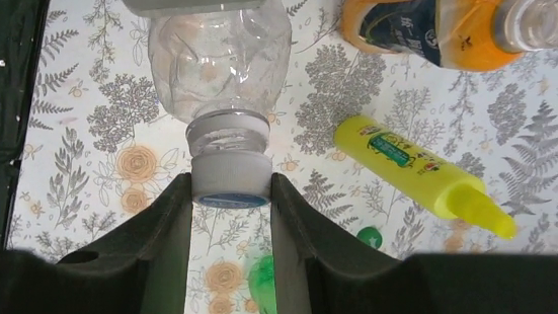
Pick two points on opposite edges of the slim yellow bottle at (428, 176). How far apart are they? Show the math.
Real span ≈ 3.9 cm
Edge pixels: (415, 201), (439, 158)
Apparent span = √((439 − 415)² + (201 − 158)²) = 49 px
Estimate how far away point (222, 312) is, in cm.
47.6
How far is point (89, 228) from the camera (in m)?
0.417
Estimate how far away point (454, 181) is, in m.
0.283
